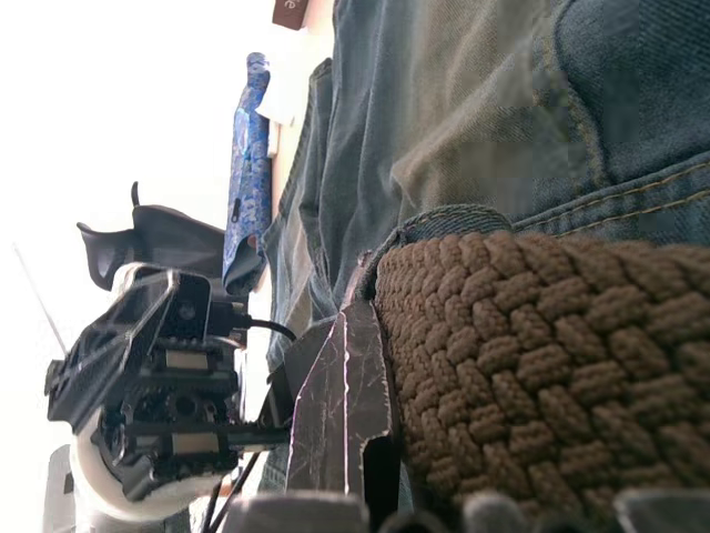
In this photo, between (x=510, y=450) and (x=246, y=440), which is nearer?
(x=510, y=450)

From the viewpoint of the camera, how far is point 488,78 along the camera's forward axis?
16.8cm

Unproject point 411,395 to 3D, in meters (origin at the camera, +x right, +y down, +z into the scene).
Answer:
(0.009, 0.021, 0.068)

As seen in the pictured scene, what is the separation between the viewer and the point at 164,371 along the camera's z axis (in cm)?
17.1

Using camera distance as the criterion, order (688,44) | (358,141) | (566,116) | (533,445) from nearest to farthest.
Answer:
(533,445) < (688,44) < (566,116) < (358,141)

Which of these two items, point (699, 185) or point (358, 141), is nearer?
point (699, 185)

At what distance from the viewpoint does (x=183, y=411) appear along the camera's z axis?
0.174 meters

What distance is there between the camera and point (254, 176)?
65.7 cm

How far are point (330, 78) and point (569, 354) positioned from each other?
0.358m

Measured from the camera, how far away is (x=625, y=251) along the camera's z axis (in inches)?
2.55

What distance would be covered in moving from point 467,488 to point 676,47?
103 mm

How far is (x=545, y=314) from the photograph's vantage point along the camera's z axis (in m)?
0.065

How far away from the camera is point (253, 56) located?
725 mm

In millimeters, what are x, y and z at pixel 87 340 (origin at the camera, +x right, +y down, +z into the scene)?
(-112, 32, 180)

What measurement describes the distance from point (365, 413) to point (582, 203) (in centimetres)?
9.3

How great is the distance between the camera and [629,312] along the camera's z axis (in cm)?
6.1

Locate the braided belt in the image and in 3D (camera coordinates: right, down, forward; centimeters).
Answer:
(523, 333), at (2.5, 1.0, 6.5)

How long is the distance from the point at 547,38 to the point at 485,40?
0.044 meters
